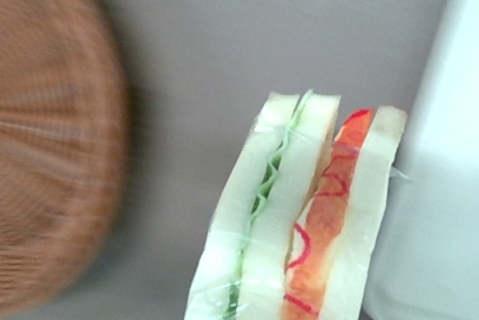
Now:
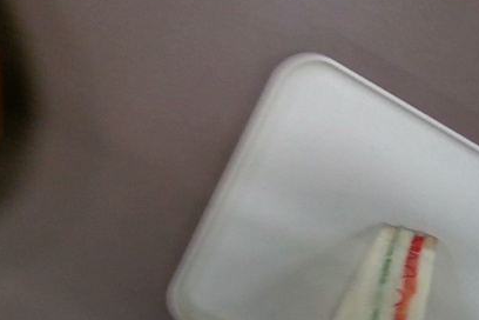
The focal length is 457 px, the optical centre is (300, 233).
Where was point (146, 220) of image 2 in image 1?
hidden
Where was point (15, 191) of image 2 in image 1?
[148, 209]
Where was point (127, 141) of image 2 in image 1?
hidden
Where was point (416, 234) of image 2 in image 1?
out of view
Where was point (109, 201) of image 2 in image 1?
hidden
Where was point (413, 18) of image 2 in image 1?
out of view
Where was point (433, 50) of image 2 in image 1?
out of view
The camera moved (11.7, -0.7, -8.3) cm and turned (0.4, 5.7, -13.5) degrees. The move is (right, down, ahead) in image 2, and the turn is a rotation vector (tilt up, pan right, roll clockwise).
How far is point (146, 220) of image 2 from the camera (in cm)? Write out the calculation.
Match in image 1: hidden, so can't triangulate
Depth by eye: about 40.1 cm
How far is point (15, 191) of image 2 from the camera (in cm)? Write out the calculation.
Match in image 1: (148, 209)
Lens distortion: small
Without the rotation = (148, 209) rotated by (-0.4, -5.7, 13.5) degrees = (106, 170)
Parallax in x = 106 - 15 = 91 px
Pixels from centre = 106 - 300 = -194 px
Depth = (focal length * move right - pixels from centre * move ahead) / parallax = (457 * 11.7 - (-194) * (-8.3)) / 91 = (5346.9 - 1610.2) / 91 = 3736.7 / 91 = 41.1 cm
